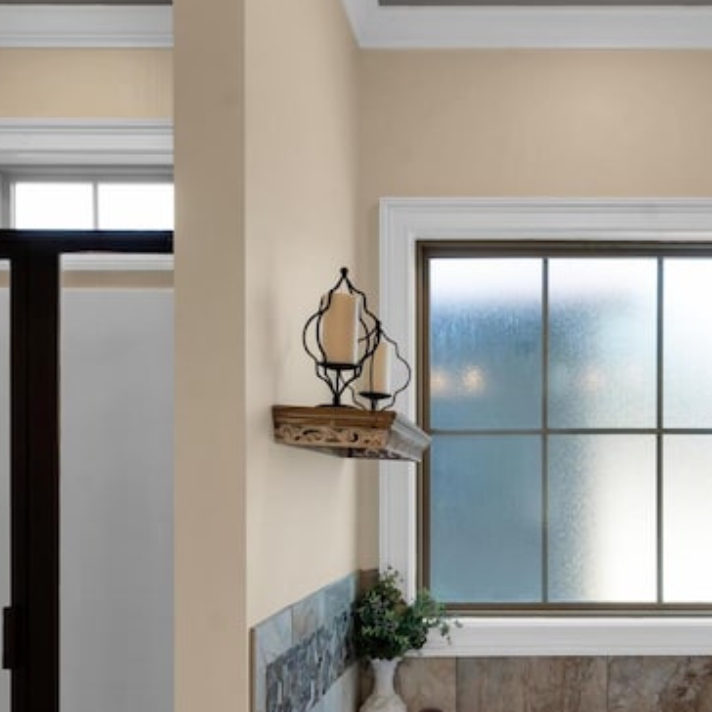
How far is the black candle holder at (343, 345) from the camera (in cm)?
185.2
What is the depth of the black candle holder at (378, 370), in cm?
198.2
